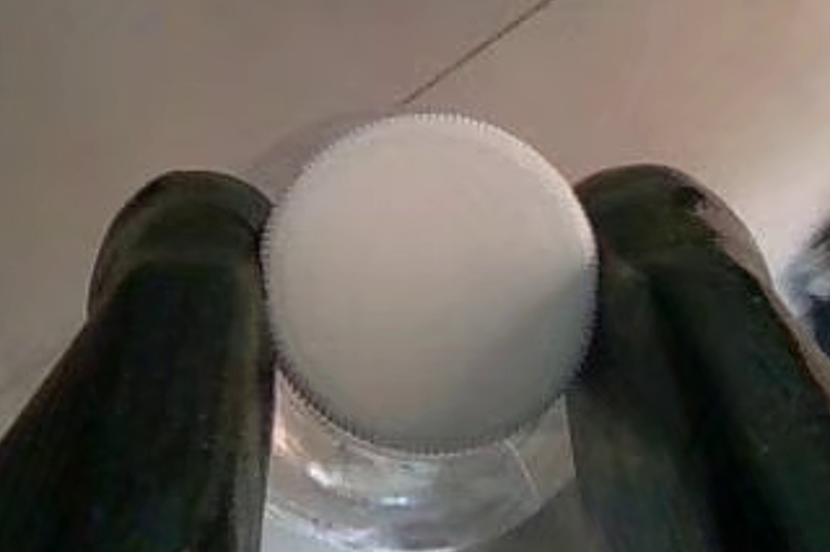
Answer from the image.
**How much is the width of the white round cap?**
0.027 metres

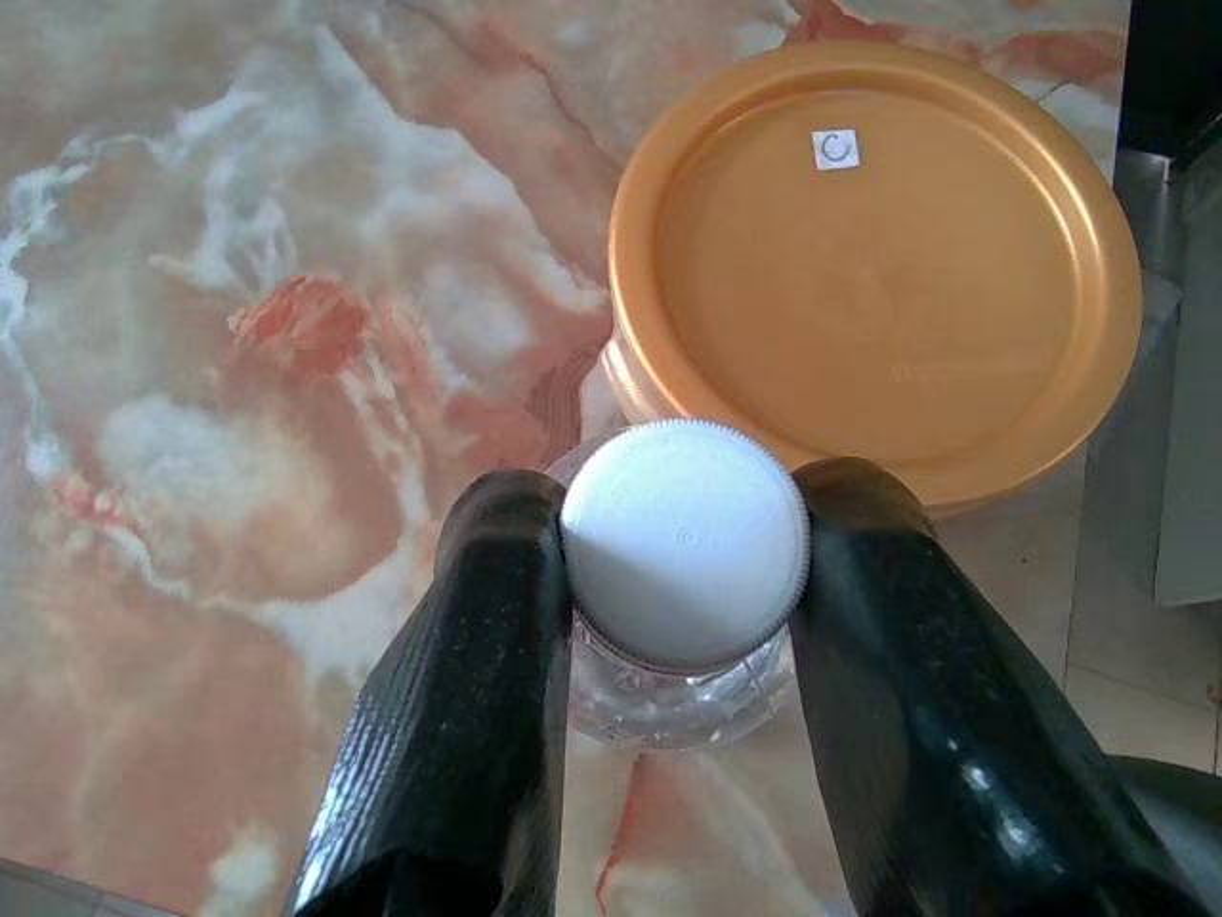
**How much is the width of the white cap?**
0.026 metres

